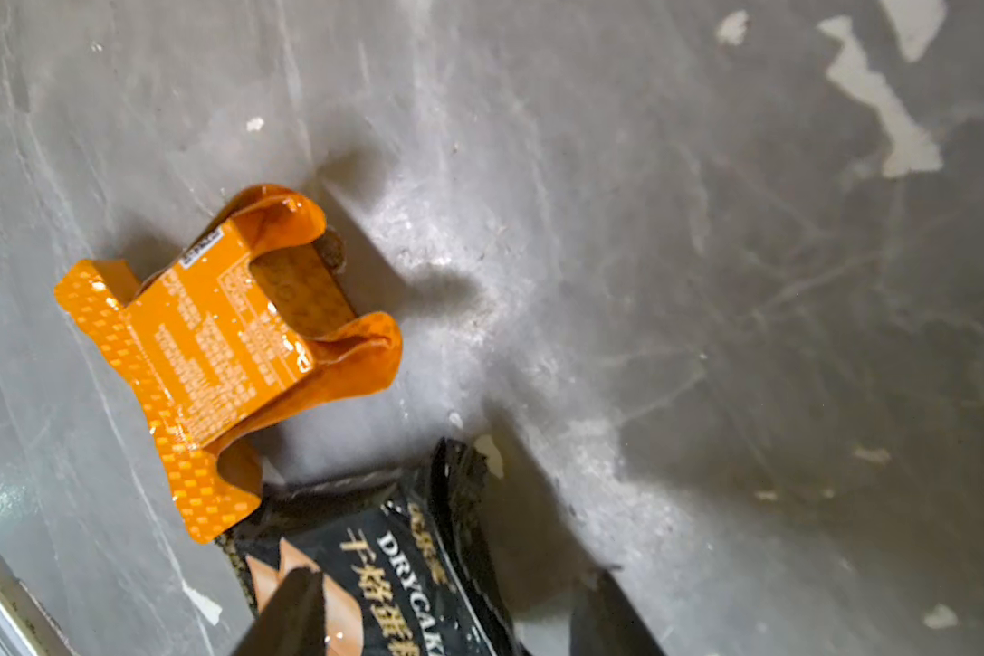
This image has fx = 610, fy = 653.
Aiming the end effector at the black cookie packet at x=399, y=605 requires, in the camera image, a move down.
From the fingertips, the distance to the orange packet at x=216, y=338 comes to 61 millimeters.
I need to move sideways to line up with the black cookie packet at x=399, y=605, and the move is 6 millimeters left.
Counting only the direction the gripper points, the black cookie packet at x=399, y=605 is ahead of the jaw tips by 16 millimeters.
